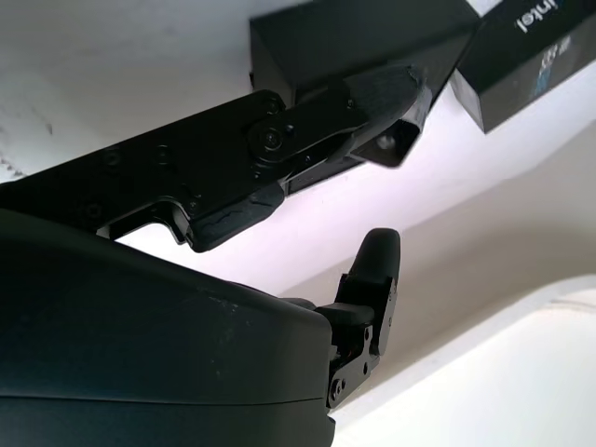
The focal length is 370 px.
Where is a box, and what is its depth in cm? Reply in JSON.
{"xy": [315, 42], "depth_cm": 14.0}
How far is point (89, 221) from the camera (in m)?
0.070
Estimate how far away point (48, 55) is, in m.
0.120
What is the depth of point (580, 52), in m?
0.239
